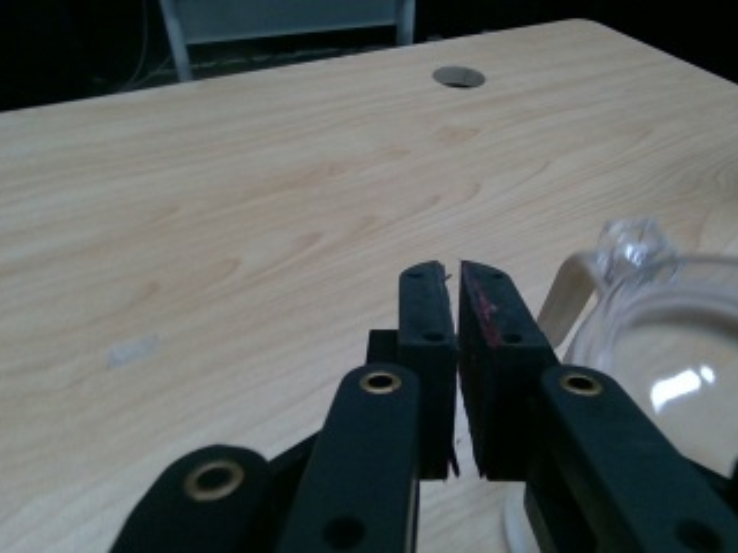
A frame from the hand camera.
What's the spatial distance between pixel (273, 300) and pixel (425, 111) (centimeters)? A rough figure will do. 23 cm
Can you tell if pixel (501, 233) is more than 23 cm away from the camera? yep
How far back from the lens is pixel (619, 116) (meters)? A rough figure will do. 0.41 m
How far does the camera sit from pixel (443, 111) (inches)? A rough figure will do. 16 in
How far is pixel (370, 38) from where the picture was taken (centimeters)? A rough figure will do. 170 cm
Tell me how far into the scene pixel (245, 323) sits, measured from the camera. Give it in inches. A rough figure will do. 10 in
